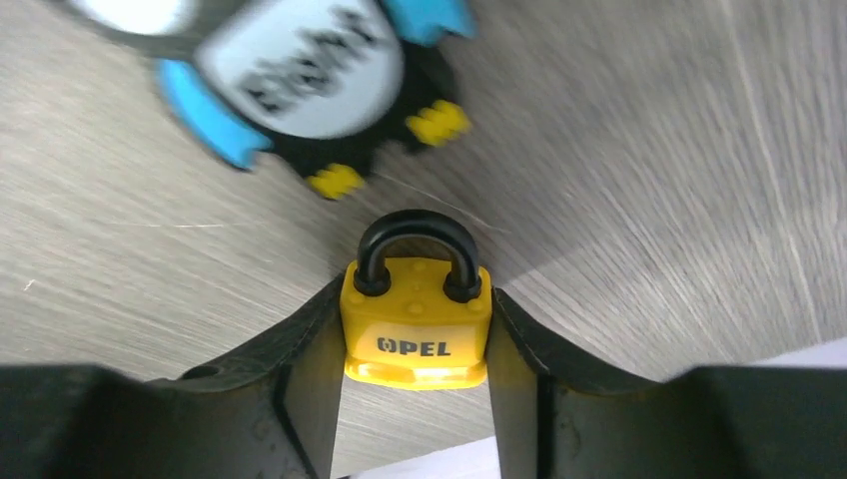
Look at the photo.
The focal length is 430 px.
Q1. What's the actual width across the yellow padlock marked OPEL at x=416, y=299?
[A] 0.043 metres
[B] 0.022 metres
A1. [A]

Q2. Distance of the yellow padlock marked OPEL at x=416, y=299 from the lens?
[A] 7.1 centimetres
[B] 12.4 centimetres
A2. [B]

